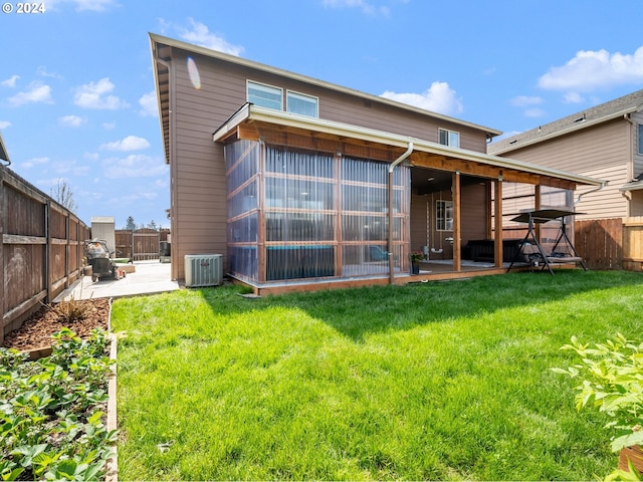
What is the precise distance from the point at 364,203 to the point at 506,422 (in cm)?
476

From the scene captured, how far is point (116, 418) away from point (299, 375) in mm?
1293

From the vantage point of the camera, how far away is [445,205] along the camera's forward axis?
505 inches

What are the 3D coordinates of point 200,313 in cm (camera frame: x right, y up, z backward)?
(-168, -101, -432)

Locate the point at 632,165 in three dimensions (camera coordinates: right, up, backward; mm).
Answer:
(10873, 2652, -10867)

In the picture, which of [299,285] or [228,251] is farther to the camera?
[228,251]

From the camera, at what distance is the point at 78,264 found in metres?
8.68

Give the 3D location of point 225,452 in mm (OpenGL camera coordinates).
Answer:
(-536, -1182, -1737)

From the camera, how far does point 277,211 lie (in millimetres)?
5582

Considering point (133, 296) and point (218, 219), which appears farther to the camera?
point (218, 219)

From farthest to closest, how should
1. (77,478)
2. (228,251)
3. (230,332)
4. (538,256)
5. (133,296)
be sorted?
1. (538,256)
2. (228,251)
3. (133,296)
4. (230,332)
5. (77,478)

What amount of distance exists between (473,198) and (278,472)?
13.0m

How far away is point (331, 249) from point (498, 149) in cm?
1385

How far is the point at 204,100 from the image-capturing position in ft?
24.7

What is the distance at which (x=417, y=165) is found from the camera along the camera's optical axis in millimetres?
6965

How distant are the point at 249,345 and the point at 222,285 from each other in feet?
12.2

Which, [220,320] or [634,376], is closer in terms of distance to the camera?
[634,376]

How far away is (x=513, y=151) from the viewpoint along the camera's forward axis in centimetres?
1487

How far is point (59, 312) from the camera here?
397 centimetres

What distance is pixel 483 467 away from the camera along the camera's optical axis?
1.65 m

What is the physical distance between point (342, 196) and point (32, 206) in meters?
4.70

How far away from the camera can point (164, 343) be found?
3338 mm

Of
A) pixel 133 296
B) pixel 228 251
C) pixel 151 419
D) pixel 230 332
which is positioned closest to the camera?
pixel 151 419
